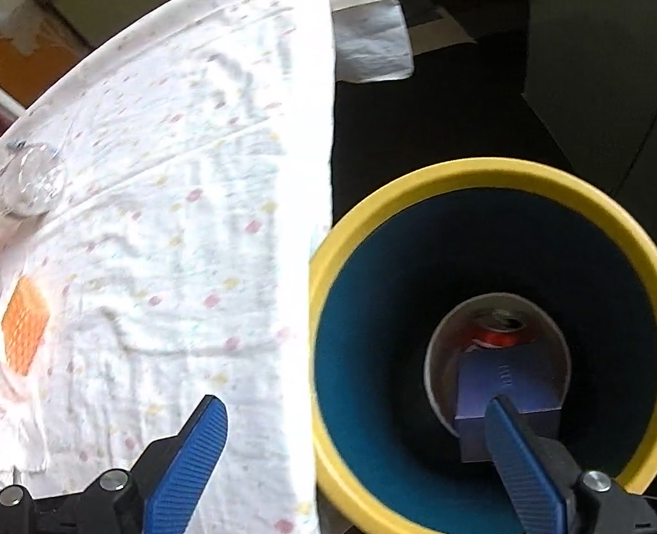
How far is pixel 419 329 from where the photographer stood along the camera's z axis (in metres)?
0.33

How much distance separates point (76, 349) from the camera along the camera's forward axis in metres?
0.22

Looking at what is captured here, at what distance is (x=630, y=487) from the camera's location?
0.13 meters

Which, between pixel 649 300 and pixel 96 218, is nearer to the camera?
pixel 649 300

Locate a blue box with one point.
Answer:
(507, 388)

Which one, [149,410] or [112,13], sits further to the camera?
[112,13]

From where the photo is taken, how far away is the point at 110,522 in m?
0.06

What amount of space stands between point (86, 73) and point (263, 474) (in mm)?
454

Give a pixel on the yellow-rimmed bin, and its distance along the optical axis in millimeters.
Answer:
[493, 283], 311 millimeters

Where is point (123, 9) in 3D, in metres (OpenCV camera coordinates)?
(-0.804, -1.010, 1.126)

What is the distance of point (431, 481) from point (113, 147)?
364 millimetres

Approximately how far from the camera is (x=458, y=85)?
1013 mm

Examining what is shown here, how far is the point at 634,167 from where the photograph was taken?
52.6 centimetres

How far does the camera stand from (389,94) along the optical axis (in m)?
1.07

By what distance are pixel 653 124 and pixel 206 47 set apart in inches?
24.49

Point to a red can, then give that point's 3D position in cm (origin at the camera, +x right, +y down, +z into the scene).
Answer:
[499, 331], at (14.2, 5.2, 30.2)

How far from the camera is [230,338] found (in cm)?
18.0

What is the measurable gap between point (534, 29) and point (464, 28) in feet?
1.61

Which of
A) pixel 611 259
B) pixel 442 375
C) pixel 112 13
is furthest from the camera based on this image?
pixel 112 13

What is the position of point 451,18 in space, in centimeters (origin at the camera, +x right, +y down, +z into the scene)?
(40.7, -87.8, 112.1)
